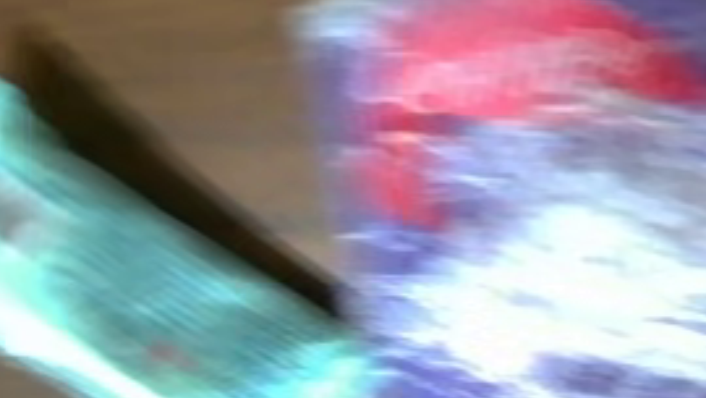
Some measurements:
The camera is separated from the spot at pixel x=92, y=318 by 211 millimeters.
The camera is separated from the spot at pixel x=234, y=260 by 231 millimeters.
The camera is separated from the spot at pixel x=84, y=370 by 210 millimeters.
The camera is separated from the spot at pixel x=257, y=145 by 225 millimeters.
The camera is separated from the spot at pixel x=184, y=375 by 209 millimeters.
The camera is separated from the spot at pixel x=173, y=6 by 221 millimeters.
